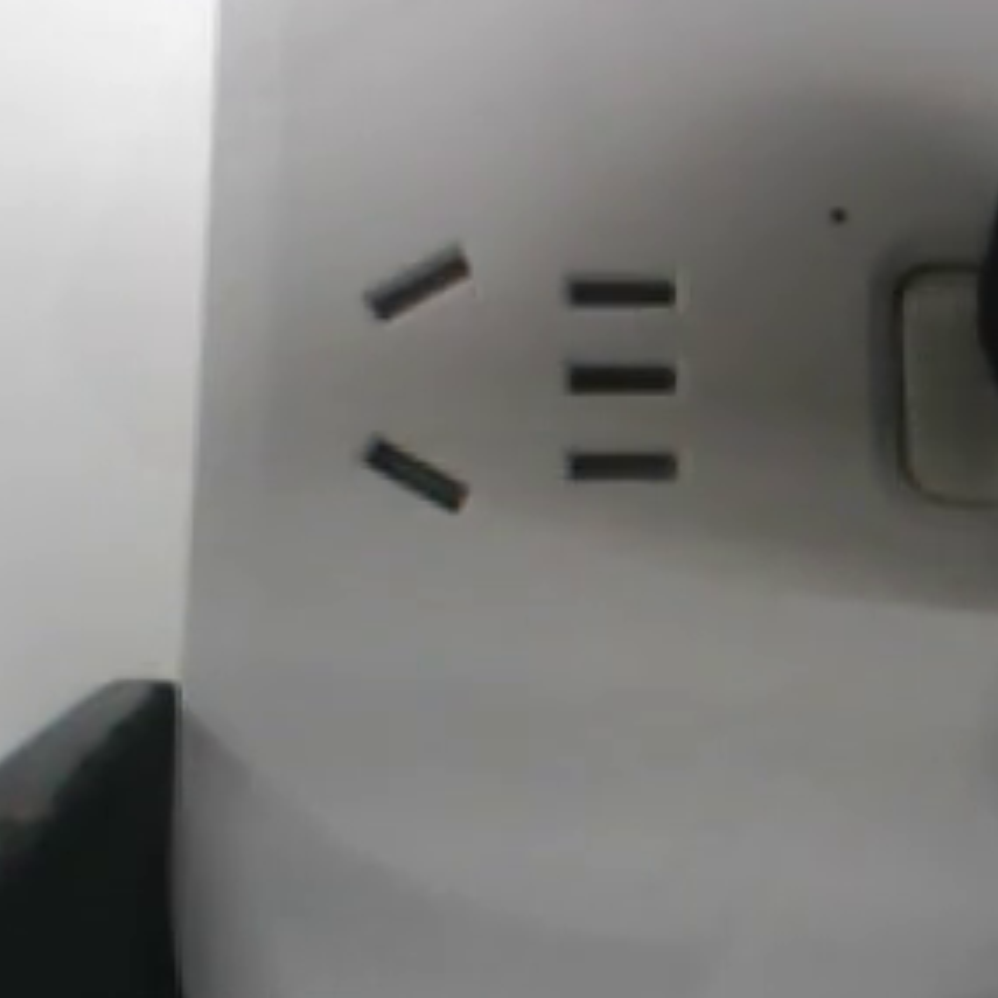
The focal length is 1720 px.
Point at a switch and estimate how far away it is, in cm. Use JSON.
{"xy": [964, 453], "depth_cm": 10.8}
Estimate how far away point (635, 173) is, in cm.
11.1
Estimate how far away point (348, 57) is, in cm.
11.3
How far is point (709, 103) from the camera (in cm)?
11.3
